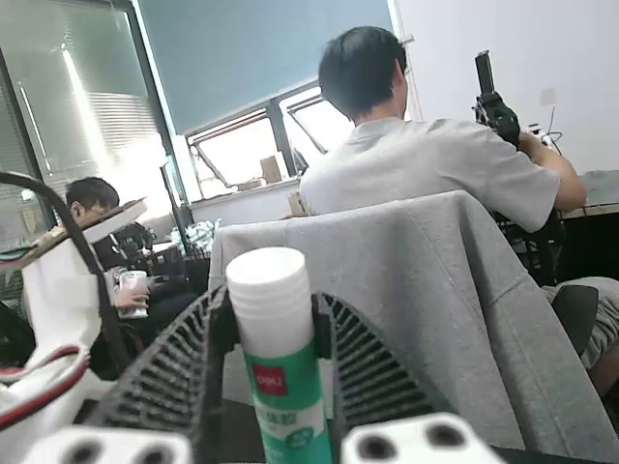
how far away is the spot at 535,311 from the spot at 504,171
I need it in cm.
27.4 cm.
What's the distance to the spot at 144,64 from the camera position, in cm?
295.1 cm.
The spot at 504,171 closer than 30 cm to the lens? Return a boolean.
False
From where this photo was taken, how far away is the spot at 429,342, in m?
0.524 m.
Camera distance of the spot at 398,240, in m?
0.526 m.
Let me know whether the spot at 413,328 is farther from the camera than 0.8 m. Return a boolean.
False
